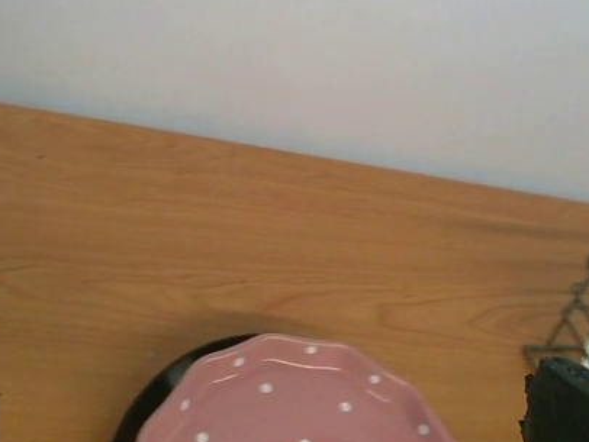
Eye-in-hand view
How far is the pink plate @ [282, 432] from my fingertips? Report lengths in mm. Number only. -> 268
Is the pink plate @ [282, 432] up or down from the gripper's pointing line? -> down
